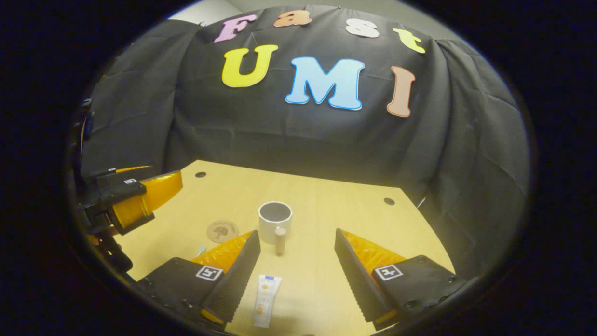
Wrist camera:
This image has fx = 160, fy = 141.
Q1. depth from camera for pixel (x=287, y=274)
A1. 25 cm

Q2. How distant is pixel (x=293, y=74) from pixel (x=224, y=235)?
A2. 76 cm

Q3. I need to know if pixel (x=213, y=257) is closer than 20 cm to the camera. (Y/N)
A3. Y

